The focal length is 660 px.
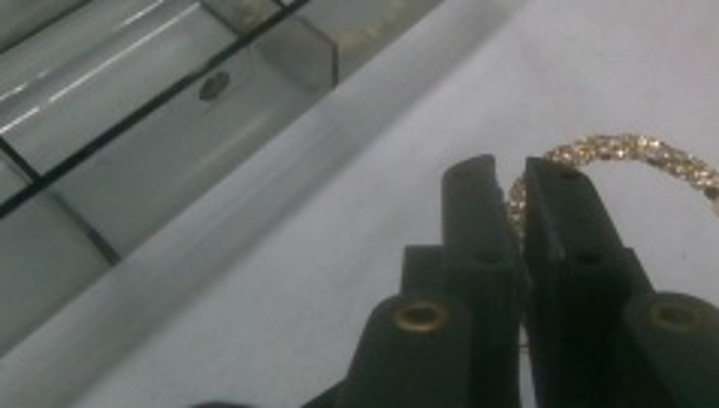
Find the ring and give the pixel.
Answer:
(699,207)

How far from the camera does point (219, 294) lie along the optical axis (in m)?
0.142

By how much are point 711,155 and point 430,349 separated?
12.5 centimetres

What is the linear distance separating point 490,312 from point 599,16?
0.131m

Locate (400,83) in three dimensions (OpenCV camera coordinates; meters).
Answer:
(0.011, -0.031, 0.167)

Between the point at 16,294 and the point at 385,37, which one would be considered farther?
the point at 385,37

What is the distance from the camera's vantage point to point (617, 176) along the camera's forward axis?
0.154 meters

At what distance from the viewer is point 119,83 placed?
0.536 feet

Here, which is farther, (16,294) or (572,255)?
(16,294)

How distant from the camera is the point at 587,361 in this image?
3.00 inches

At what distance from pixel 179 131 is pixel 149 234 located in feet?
0.092

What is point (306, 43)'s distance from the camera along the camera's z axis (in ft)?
0.424

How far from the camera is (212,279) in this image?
14.4 cm

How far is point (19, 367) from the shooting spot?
13.6 cm

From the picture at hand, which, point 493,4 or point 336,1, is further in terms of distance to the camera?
point 493,4

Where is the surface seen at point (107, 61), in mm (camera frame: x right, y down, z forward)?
(-60, -34, 166)

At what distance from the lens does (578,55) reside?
0.171 meters

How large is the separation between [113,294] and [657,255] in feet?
0.390
